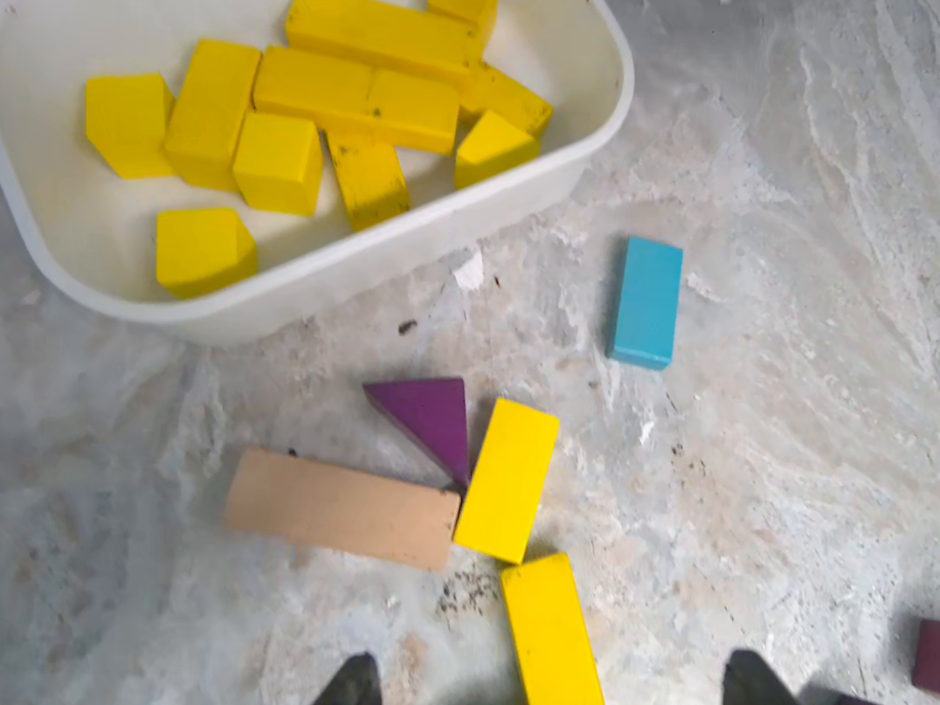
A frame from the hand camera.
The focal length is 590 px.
Q1. If I tell you to grab whichever is farther left in the image, which do you take, the short yellow block seen at column 204, row 128 or the small yellow block seen at column 542, row 598?
A1. the short yellow block

Q2. If I crop the image to keep only what lies left of the gripper, will the short yellow block seen at column 204, row 128 still be in the crop?
A2. yes

